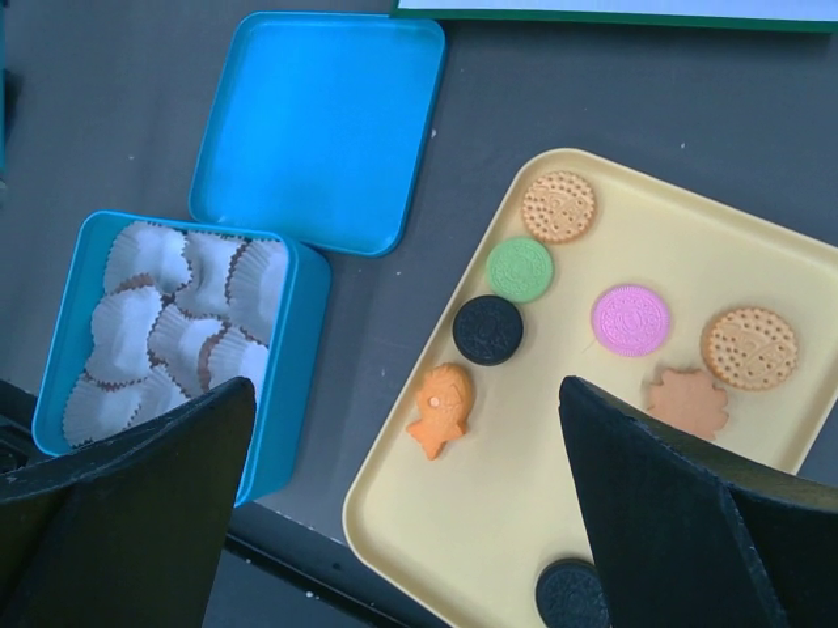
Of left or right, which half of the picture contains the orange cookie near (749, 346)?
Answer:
Right.
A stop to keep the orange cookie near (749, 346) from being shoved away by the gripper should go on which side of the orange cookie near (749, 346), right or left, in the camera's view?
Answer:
Right.
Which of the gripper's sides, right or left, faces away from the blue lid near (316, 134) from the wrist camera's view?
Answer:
Right.
